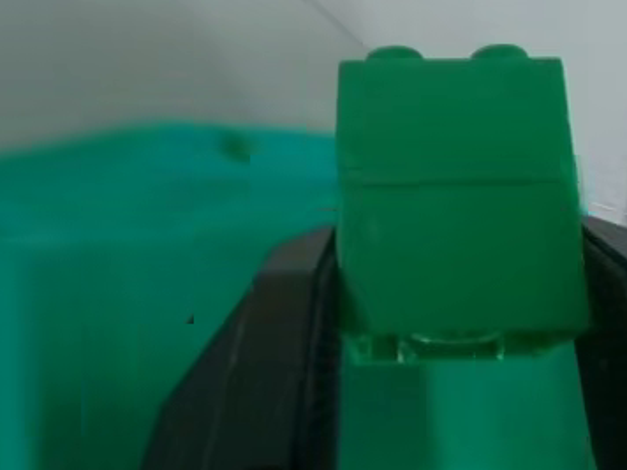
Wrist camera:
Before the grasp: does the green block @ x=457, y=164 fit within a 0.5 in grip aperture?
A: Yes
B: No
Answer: B: No
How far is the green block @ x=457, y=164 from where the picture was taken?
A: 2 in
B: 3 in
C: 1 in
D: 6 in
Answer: B: 3 in
